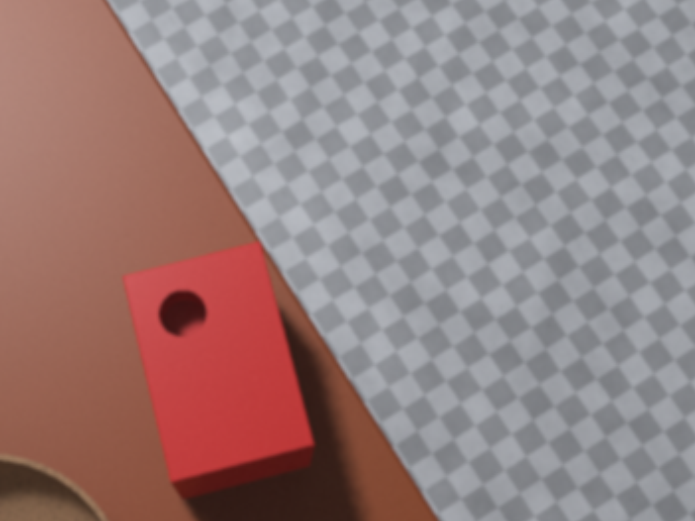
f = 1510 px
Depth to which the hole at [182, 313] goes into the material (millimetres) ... 21 mm
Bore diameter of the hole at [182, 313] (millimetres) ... 20 mm
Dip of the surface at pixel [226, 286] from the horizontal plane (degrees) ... 0°
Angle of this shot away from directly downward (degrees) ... 14°
